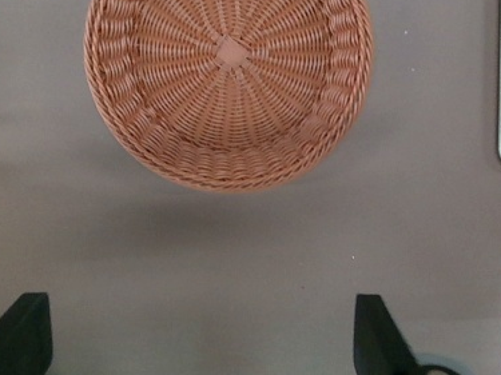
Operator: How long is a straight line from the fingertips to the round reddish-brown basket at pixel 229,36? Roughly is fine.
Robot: About 43 centimeters.
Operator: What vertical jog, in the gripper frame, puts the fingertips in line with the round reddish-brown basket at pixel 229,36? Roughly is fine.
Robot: Up 9 centimeters.
